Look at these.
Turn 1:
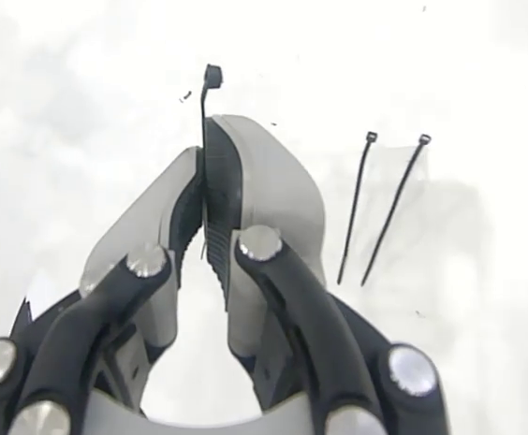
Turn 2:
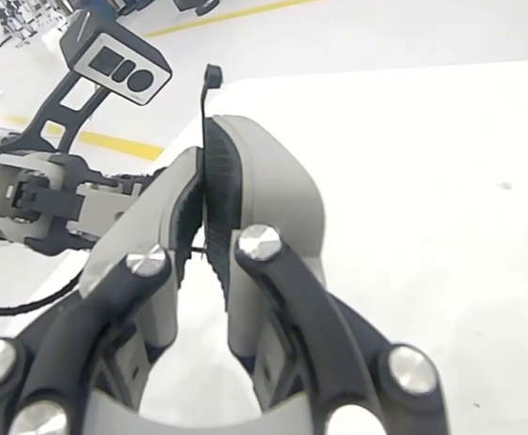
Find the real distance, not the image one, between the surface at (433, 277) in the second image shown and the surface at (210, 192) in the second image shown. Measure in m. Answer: 0.31 meters
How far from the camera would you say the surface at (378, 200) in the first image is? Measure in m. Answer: 0.26 meters
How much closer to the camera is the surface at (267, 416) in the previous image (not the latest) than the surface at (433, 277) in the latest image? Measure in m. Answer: 0.31 meters
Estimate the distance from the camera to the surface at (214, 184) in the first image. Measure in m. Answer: 0.11 meters
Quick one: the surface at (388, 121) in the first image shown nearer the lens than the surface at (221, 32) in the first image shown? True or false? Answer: true
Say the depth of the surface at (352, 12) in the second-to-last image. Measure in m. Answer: 0.26 meters
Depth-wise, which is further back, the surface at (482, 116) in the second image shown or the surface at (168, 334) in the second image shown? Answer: the surface at (482, 116) in the second image shown
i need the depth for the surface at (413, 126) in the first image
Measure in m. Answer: 0.25 meters
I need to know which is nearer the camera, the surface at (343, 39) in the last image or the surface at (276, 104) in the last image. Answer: the surface at (276, 104) in the last image
